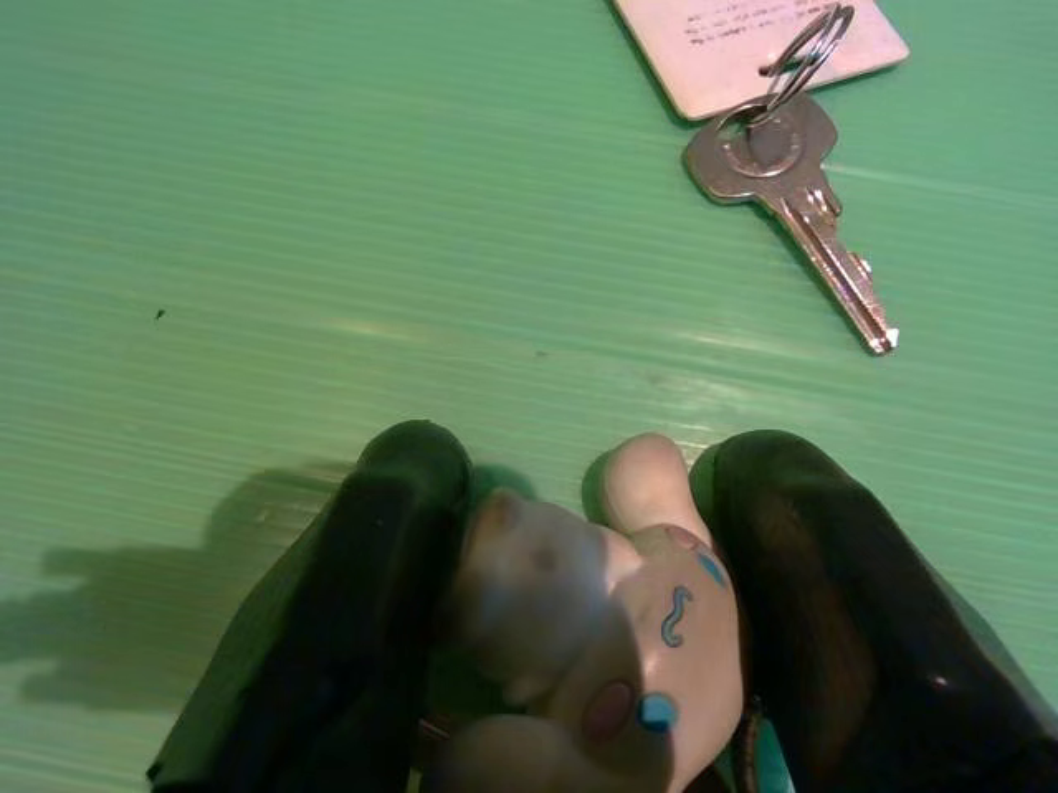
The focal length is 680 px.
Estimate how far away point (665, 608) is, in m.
0.079
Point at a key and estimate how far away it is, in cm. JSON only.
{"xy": [739, 161], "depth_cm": 12.6}
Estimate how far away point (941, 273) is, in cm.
12.6
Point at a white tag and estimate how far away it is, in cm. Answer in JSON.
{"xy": [706, 48], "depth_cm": 13.5}
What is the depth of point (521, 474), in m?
0.112
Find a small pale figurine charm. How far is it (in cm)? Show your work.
Location: (604, 628)
Edges: (455, 613), (736, 613)
Size in the image = 736 - 455 = 281 px
Real size ≈ 3.3 cm
Depth = focal length · real size / size in the image = 680 · 3.3 / 281 = 8.0 cm
